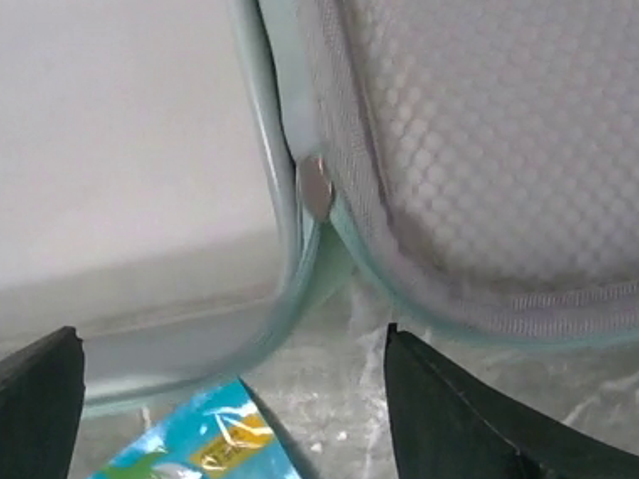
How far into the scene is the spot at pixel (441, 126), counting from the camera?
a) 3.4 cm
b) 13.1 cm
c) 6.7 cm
b
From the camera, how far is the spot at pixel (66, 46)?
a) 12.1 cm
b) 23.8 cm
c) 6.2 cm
b
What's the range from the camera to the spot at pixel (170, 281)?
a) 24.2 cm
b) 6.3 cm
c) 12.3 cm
a
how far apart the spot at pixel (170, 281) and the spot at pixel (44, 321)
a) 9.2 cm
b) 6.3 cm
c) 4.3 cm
b
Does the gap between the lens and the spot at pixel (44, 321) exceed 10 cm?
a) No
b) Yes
b
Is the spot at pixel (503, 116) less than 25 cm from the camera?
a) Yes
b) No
a
